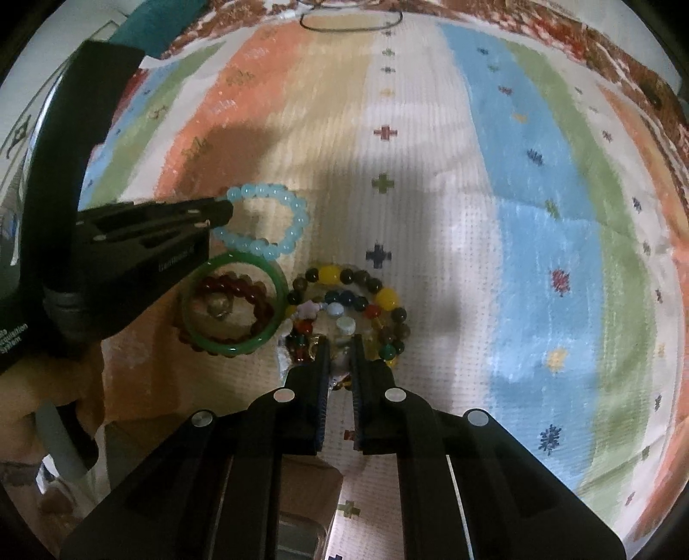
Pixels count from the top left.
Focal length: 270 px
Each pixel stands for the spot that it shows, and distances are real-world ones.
The distance of pixel column 513, row 188 from pixel column 356, row 92 is about 0.172 metres.
Pixel column 293, row 106 has a depth from the camera of 0.217 metres.
Along the optical axis, pixel column 356, row 92 lies beyond pixel column 246, row 420 by 0.147 metres.
By my estimate, pixel column 339, row 494 is 0.131 metres from the camera.
Of pixel column 513, row 188 and pixel column 288, row 497, the more distant from the viewpoint is pixel column 513, row 188.
Pixel column 316, row 445 lies at roughly 0.066 metres from the camera.
